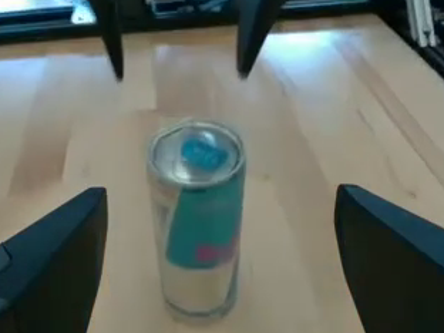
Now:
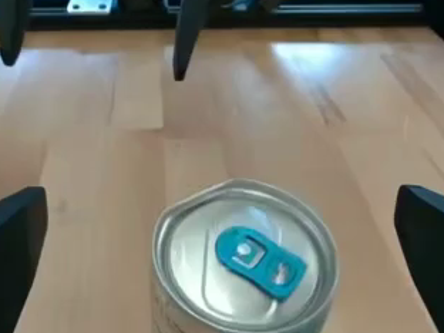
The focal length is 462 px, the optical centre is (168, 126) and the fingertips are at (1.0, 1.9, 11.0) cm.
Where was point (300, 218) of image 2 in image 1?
[228, 134]
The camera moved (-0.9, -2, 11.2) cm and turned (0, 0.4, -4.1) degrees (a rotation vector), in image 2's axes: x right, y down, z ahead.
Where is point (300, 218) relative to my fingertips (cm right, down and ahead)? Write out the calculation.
Same point in image 1: (228, 134)
Lens distortion: small
Without the rotation = (228, 134) rotated by (0, -0.4, 4.1) degrees = (224, 138)
Shift in y = 138 - 218 = -80 px
Pixels from centre = 138 - 126 = 12 px
Depth = (focal length * move down - pixels from centre * move ahead) / shift = (462 * (-2) - 12 * 11.2) / (-80) = (-924 - 134.4) / (-80) = -1058.4 / (-80) = 13.2 cm
Right of the camera = (x - centre x) * depth / focal length = (300 - 168) * 13.2 / 462 = 3.8 cm
Down from the camera = (y - centre y) * depth / focal length = (218 - 126) * 13.2 / 462 = 2.6 cm
Offset = (right, down, depth) - fingertips = (3.8, 2.6, 13.2) - (1.0, 1.9, 11.0) = (2.8, 0.7, 2.2) cm
Between the fingers? no
